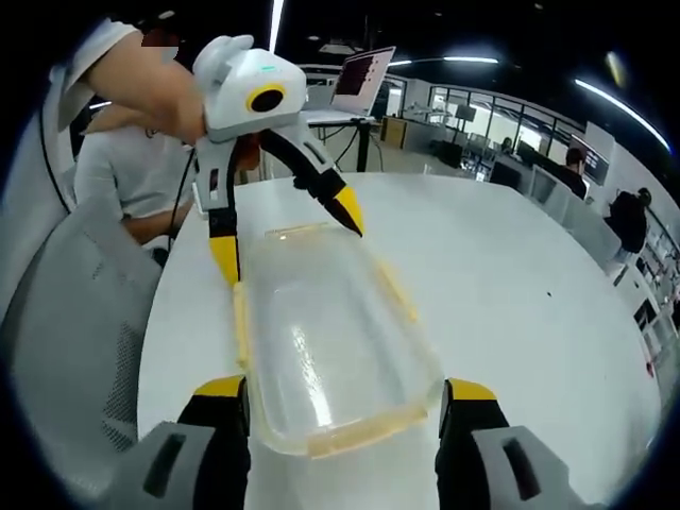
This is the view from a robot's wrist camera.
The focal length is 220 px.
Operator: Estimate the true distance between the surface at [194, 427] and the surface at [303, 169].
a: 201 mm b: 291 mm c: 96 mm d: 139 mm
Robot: a: 201 mm
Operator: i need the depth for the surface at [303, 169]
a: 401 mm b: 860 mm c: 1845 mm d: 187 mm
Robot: d: 187 mm
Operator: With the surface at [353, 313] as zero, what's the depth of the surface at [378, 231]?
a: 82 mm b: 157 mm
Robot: b: 157 mm
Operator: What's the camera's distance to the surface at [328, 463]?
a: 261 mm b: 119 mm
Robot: b: 119 mm
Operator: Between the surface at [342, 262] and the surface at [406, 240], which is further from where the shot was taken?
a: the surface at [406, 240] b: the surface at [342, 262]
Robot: a: the surface at [406, 240]
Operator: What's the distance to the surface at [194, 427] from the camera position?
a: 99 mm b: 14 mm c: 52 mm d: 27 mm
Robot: c: 52 mm
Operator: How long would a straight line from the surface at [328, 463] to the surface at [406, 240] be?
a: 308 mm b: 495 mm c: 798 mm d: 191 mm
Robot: a: 308 mm
